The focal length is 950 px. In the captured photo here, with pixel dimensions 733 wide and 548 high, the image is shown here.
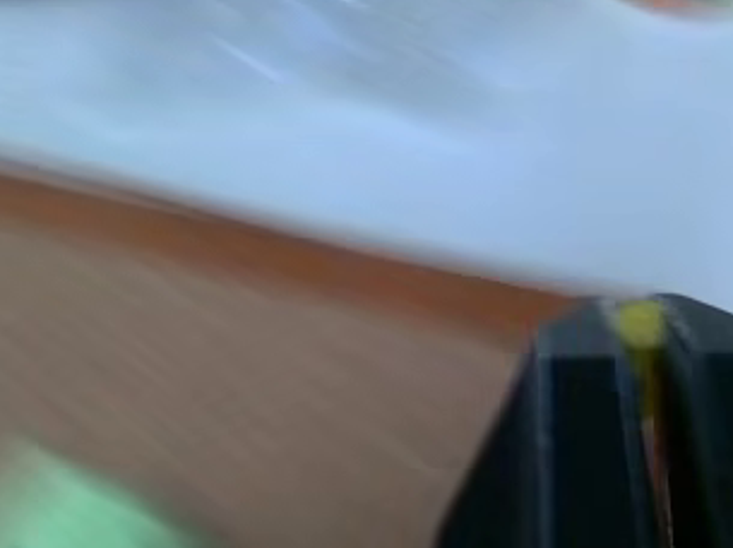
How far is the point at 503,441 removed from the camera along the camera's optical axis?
0.07 meters

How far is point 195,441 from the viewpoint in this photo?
18.6 cm

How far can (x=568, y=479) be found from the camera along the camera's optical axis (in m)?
0.07

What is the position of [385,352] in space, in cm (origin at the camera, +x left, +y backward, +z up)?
(-0.5, -20.1, -1.6)

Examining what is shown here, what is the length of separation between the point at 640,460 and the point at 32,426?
0.15 metres

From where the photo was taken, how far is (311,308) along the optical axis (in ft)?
0.69

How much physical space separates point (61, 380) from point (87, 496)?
0.03 meters

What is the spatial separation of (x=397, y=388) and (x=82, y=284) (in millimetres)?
79

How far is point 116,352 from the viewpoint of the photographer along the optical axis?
0.675ft

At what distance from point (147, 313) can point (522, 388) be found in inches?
5.88

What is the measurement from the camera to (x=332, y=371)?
198mm

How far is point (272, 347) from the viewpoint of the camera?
8.04 inches

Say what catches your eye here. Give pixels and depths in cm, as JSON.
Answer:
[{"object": "tiny yellow-red pushpin", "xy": [640, 332], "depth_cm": 8.4}]

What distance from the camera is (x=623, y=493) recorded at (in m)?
0.06

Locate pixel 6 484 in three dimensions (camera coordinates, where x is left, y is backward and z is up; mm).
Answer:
(65, -180, -38)
